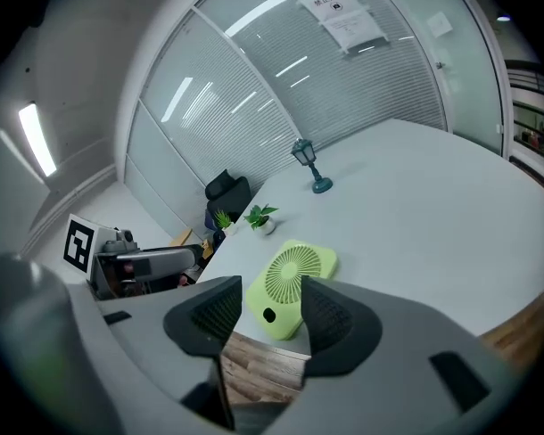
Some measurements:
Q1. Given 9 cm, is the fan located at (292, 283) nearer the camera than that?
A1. no

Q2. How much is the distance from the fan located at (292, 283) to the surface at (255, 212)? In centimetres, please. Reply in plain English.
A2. I get 26.3 cm.

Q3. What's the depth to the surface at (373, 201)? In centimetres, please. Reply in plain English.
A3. Depth: 27.2 cm.

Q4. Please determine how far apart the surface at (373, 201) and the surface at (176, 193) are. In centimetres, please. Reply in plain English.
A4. I get 211.2 cm.

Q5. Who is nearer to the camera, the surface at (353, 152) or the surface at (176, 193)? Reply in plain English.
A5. It looks like the surface at (353, 152) is nearer.

